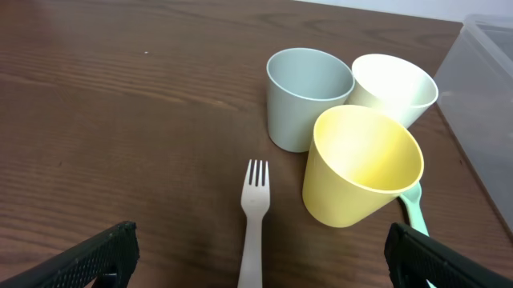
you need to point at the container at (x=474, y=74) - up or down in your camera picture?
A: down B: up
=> B: up
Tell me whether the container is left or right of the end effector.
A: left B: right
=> B: right
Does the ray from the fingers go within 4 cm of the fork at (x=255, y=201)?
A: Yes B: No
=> B: No
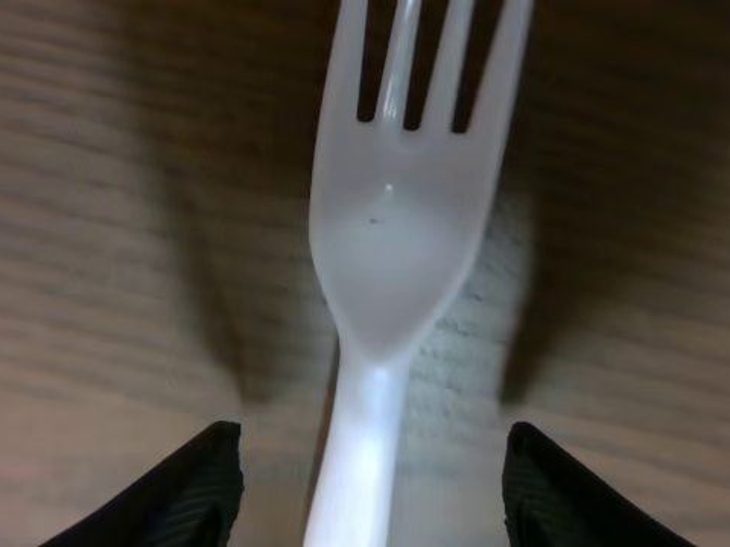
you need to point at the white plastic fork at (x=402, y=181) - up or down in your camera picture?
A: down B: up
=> B: up
